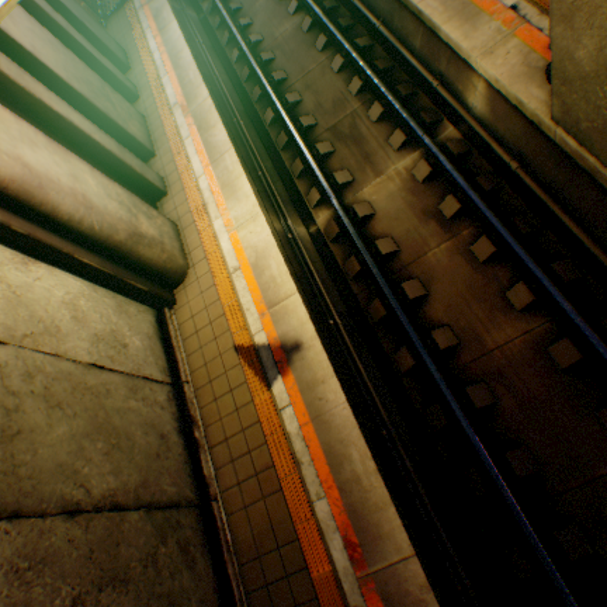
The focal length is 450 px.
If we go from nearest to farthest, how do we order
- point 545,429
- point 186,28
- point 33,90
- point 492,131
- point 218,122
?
point 545,429
point 33,90
point 492,131
point 218,122
point 186,28

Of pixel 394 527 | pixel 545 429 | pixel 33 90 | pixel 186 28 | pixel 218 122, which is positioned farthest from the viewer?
pixel 186 28

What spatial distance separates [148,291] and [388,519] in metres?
5.39

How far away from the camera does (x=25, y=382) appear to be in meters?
5.27

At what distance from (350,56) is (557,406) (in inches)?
332

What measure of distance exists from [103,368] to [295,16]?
422 inches

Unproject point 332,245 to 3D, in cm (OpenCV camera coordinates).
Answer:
(56, -120, 908)

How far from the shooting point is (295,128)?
33.9 feet

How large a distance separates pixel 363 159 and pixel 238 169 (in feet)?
8.66

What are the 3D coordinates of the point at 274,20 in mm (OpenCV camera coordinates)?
(-837, -8045, 12272)

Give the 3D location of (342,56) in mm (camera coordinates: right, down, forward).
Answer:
(896, -5876, 10429)

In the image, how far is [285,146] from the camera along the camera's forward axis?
413 inches

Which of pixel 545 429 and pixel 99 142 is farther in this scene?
pixel 99 142

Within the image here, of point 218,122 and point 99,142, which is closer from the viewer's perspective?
point 99,142

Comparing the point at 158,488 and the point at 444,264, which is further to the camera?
the point at 444,264

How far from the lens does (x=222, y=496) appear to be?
706 centimetres

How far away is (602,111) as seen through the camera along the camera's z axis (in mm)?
5313

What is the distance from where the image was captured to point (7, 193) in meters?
5.83

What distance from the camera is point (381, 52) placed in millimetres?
10105

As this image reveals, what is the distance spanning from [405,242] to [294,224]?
7.77 feet

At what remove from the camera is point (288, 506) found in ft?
21.5

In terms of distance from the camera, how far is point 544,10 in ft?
23.6

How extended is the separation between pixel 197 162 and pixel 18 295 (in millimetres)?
5301
